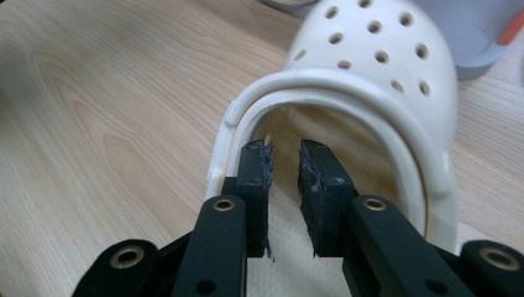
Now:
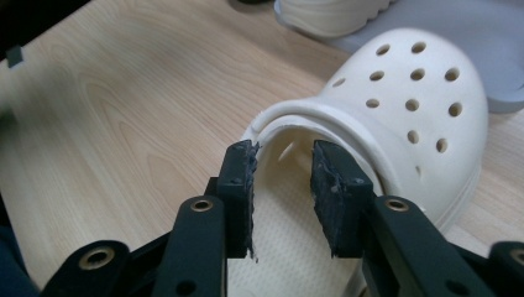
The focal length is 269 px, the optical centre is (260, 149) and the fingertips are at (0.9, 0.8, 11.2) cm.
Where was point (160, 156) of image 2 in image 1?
[117, 135]
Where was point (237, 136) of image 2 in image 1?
[199, 113]
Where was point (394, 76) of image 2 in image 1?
[353, 33]
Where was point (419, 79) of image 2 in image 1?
[378, 31]
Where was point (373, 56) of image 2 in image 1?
[324, 20]
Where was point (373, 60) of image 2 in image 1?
[326, 23]
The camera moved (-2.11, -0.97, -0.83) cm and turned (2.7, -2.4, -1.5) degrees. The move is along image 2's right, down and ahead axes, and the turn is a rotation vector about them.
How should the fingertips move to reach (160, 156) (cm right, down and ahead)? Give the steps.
Same point in image 1: (117, 135)
Lens distortion: small
Corrected for the turn = (117, 135) rotated by (-2.7, 2.4, 1.5) degrees = (132, 144)
Shift in x = 132 - 160 = -28 px
Pixels from centre = 132 - 260 = -128 px
Depth = (focal length × move right - pixels from centre × move ahead) / shift = (269 × (-2.11) - (-128) × (-0.83)) / (-28) = (-567.59 - 106.24) / (-28) = -673.83 / (-28) = 24.1 cm
Right of the camera ≈ -9.1 cm
Down from the camera ≈ 0.7 cm
From the fingertips = (right, down, depth) - fingertips = (-9.1, 0.7, 24.1) - (0.9, 0.8, 11.2) = (-10.0, -0.1, 12.9) cm
Between the fingers? no
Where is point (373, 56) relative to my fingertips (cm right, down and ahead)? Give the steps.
Same point in image 1: (324, 20)
Lens distortion: small
Corrected for the turn = (324, 20) rotated by (-2.7, 2.4, 1.5) degrees = (338, 36)
Shift in x = 338 - 373 = -35 px
Pixels from centre = 338 - 260 = 78 px
Depth = (focal length × move right - pixels from centre × move ahead) / shift = (269 × (-2.11) - 78 × (-0.83)) / (-35) = (-567.59 - (-64.74)) / (-35) = -502.85 / (-35) = 14.4 cm
Right of the camera = (x - centre x) × depth / focal length = (373 - 260) × 14.4 / 269 = 6.0 cm
Down from the camera = (y - centre y) × depth / focal length = (56 - 149) × 14.4 / 269 = -5.0 cm
From the fingertips = (right, down, depth) - fingertips = (6.0, -5.0, 14.4) - (0.9, 0.8, 11.2) = (5.1, -5.8, 3.2) cm
Between the fingers? no
